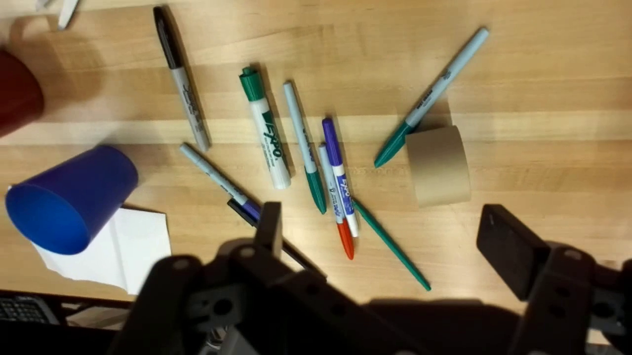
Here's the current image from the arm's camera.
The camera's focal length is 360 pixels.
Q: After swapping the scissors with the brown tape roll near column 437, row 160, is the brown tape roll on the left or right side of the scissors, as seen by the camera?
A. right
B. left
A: B. left
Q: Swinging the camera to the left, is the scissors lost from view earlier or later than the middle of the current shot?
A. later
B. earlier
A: A. later
